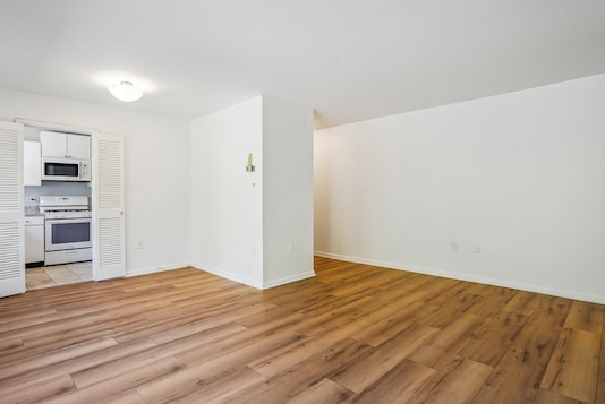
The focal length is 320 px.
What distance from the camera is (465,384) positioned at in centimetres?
204

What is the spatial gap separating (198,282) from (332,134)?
3528 mm

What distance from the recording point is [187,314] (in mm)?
3142

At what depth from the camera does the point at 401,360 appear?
2.31 m

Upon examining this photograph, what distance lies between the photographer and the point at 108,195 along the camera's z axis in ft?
14.3

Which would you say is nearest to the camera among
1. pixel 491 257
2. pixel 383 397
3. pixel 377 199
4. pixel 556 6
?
pixel 383 397

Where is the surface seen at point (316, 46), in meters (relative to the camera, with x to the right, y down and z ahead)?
(0.11, -1.32, 2.71)

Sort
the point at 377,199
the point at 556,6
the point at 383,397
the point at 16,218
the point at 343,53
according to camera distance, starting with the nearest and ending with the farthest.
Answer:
the point at 383,397 < the point at 556,6 < the point at 343,53 < the point at 16,218 < the point at 377,199

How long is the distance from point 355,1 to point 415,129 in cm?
317

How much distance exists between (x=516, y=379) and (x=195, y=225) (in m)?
4.52

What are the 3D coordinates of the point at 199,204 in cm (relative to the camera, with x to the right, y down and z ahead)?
(-169, 4, 512)

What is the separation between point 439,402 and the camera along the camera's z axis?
1.85 metres

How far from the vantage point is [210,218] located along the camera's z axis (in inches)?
193

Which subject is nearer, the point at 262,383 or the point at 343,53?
the point at 262,383

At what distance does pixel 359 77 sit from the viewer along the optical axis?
11.4ft

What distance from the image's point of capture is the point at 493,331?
2.85 meters

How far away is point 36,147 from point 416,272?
259 inches

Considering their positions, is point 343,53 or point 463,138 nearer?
point 343,53

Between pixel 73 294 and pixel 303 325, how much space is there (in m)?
2.92

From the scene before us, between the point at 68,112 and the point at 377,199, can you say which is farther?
the point at 377,199

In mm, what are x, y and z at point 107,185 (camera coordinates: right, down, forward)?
(-2758, -240, 4341)

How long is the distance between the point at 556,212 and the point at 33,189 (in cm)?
801

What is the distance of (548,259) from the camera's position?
3.89 m
